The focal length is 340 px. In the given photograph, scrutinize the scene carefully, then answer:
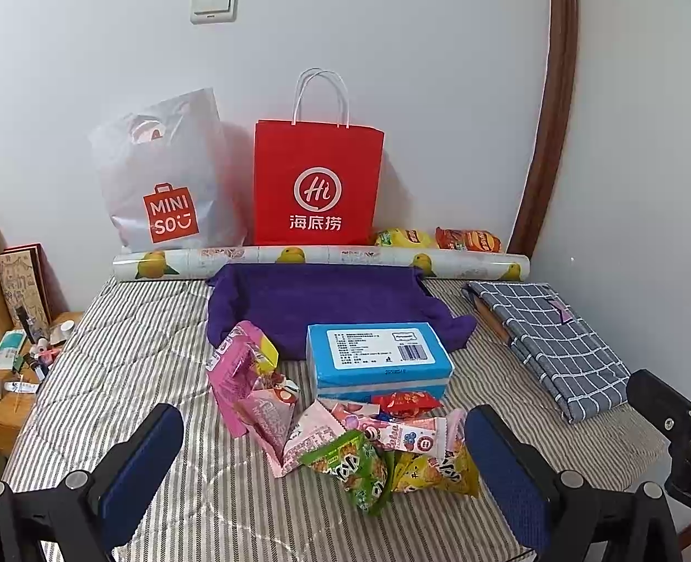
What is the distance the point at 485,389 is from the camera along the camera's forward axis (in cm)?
41.1

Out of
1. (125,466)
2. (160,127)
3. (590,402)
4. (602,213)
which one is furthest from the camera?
(602,213)

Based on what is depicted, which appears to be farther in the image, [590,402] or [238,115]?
[238,115]

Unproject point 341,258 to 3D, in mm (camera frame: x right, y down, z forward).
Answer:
(-6, -40, 603)

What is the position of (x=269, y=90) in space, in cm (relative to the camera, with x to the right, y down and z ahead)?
(-14.0, -37.3, 57.3)

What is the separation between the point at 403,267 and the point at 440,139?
32.2 centimetres

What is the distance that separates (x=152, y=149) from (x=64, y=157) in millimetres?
318

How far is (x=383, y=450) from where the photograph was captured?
0.905 feet

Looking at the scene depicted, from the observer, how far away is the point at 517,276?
0.710m

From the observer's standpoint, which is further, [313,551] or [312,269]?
[312,269]

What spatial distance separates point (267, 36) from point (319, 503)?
726mm

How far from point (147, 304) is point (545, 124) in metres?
0.968

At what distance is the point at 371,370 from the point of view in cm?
33.8

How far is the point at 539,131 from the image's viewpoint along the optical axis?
716 mm

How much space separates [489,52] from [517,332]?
62.3 cm

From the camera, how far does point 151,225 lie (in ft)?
1.713

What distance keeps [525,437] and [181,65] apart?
32.25 inches

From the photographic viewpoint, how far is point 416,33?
1.834 ft

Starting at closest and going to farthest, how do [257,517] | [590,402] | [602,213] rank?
1. [257,517]
2. [590,402]
3. [602,213]

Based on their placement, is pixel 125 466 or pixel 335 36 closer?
pixel 125 466

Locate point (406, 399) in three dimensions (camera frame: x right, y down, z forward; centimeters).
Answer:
(6.0, 11.2, 30.6)

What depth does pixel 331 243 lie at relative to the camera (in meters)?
0.651

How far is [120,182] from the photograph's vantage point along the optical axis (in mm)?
471
